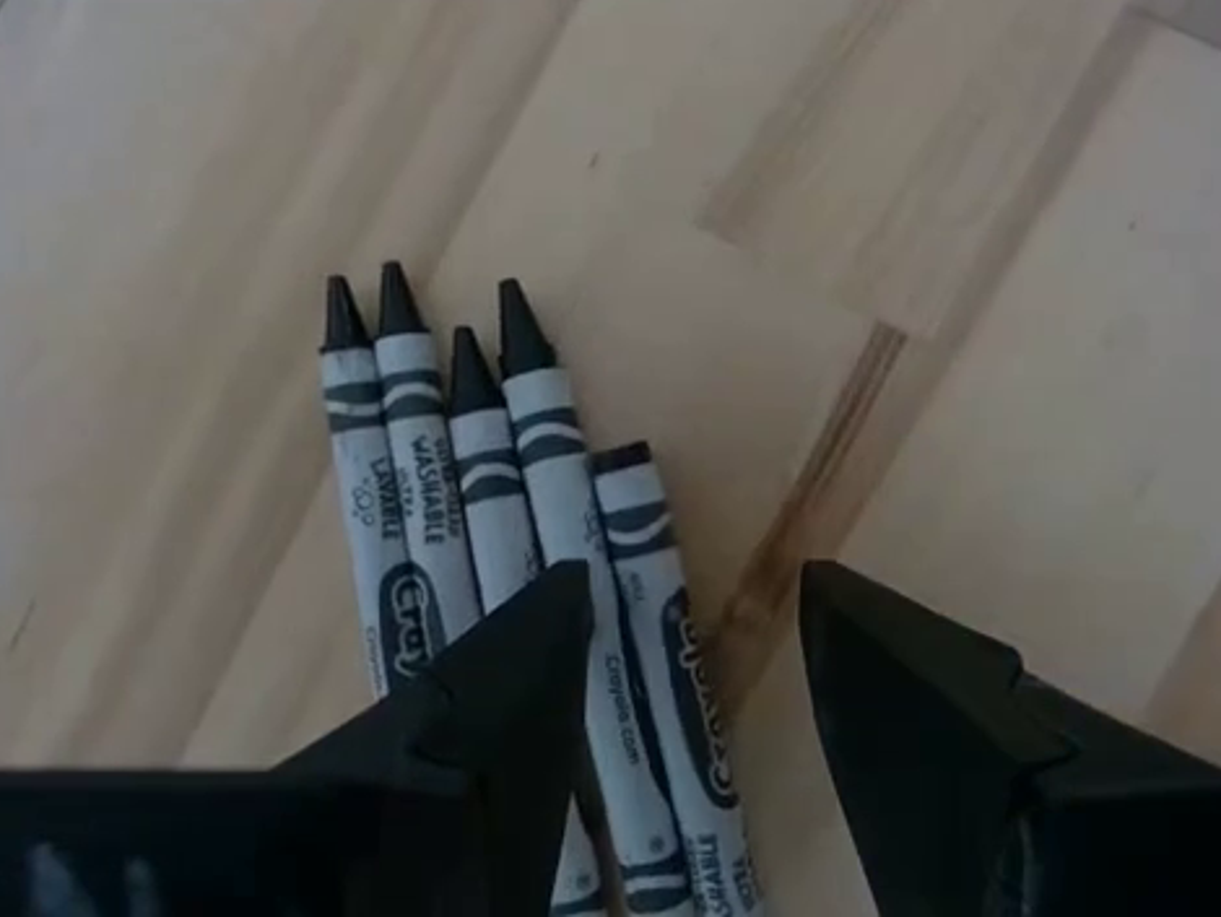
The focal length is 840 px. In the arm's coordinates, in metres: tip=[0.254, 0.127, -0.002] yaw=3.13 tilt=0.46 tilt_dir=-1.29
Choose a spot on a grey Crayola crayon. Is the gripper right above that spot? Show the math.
Grey Crayola crayon: pixel (533, 375)
Where the gripper would land: (714, 599)
Offset right in the image ≈ -0.024 m
Offset up in the image ≈ 0.031 m
Image right, in the arm's axes = (cos(yaw), sin(yaw)) = (cos(3.13), sin(3.13)) = (-1.000, 0.012)
Image up, in the arm's axes = (-sin(yaw), cos(yaw)) = (-0.012, -1.000)
Move = offset right · image right + offset up · image up = -0.024 · (-1.000, 0.012) + 0.031 · (-0.012, -1.000) = (0.024, -0.031) m
New position = tip + move = (0.254, 0.127) + (0.024, -0.031) = (0.278, 0.096) m
Length of the move = √(0.024² + (-0.031)²) = 0.039 m
Lined up (within 0.02 m)? 0.039 ≥ 0.02, so no
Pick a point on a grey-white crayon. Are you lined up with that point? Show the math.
Grey-white crayon: pixel (383, 575)
Where the gripper would land: (714, 599)
Offset right in the image ≈ -0.047 m
Offset up in the image ≈ 0.003 m
Image right, in the arm's axes = (cos(yaw), sin(yaw)) = (cos(3.13), sin(3.13)) = (-1.000, 0.012)
Image up, in the arm's axes = (-sin(yaw), cos(yaw)) = (-0.012, -1.000)
Move = offset right · image right + offset up · image up = -0.047 · (-1.000, 0.012) + 0.003 · (-0.012, -1.000) = (0.047, -0.004) m
New position = tip + move = (0.254, 0.127) + (0.047, -0.004) = (0.301, 0.123) m
Length of the move = √(0.047² + (-0.004)²) = 0.047 m
Lined up (within 0.02 m)? 0.047 ≥ 0.02, so no
